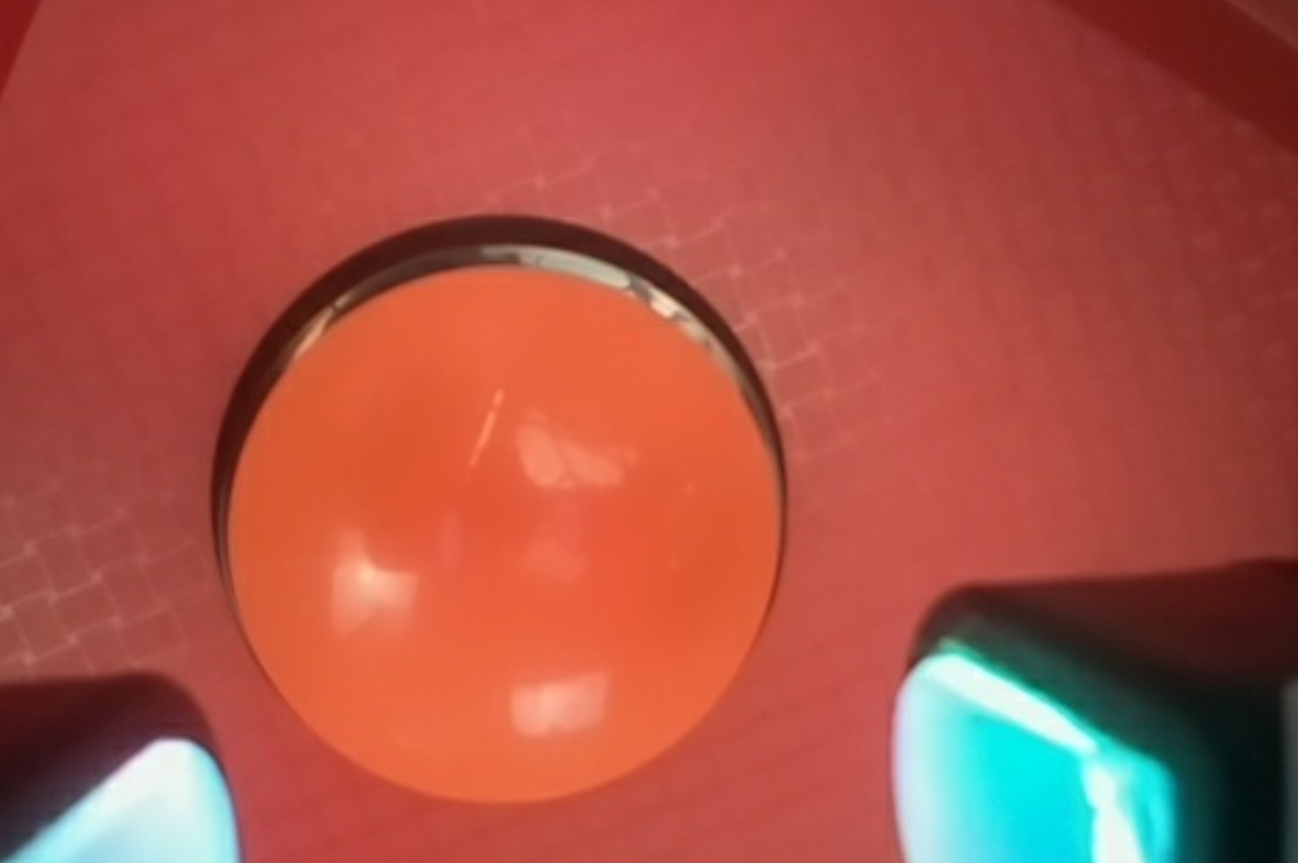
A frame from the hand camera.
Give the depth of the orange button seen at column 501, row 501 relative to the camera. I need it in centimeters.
About 11cm
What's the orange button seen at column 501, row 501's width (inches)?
About 3in
